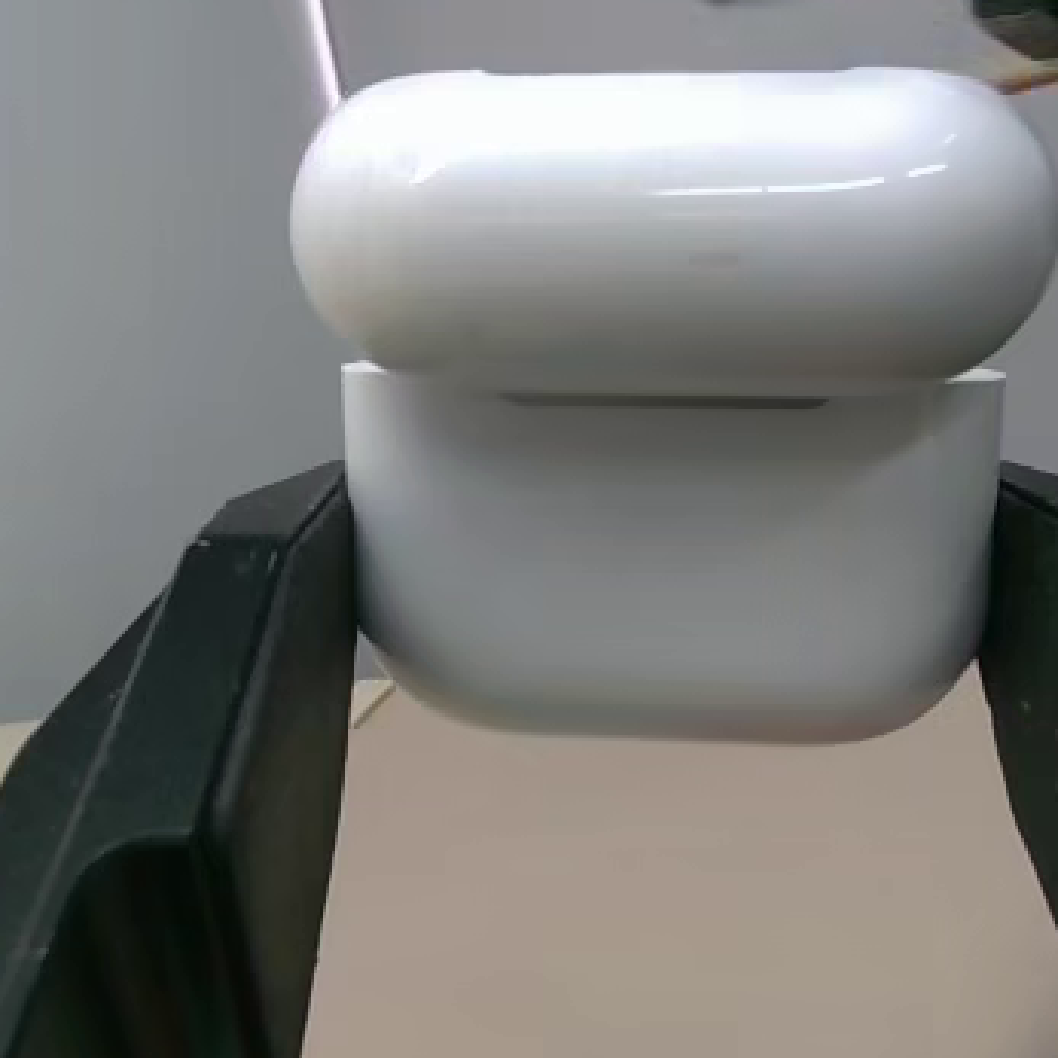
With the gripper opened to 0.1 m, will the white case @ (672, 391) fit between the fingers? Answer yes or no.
yes
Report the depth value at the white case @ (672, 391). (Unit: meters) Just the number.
0.080
